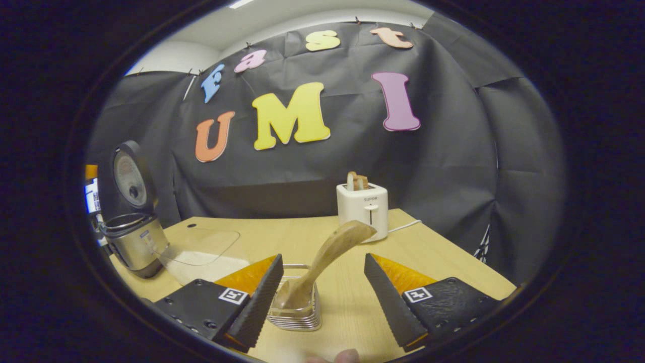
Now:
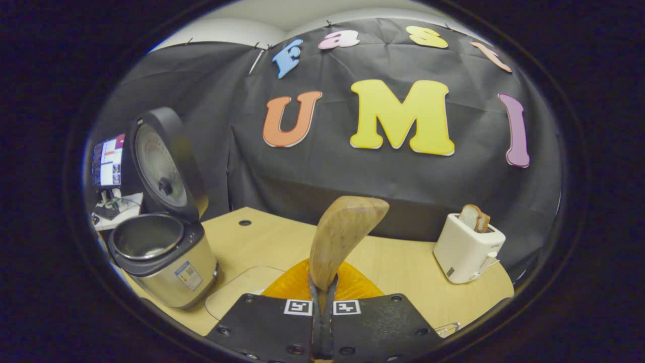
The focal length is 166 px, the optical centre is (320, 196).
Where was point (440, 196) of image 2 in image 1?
[326, 171]
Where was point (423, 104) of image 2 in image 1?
[302, 104]
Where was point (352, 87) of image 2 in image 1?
[253, 104]
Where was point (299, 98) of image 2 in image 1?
[219, 119]
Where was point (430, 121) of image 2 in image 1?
[308, 116]
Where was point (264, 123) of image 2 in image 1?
[195, 144]
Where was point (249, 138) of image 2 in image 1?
[186, 159]
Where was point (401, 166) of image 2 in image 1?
[292, 156]
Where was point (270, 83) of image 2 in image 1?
[198, 109]
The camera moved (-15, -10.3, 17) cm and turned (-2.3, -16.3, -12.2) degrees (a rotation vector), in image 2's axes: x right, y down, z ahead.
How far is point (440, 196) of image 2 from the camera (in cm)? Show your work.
In image 1: (326, 171)
Lens distortion: too large to triangulate
Depth ≈ 43.4 cm
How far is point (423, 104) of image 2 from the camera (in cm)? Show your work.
In image 1: (302, 104)
Lens distortion: too large to triangulate
Depth ≈ 39.6 cm
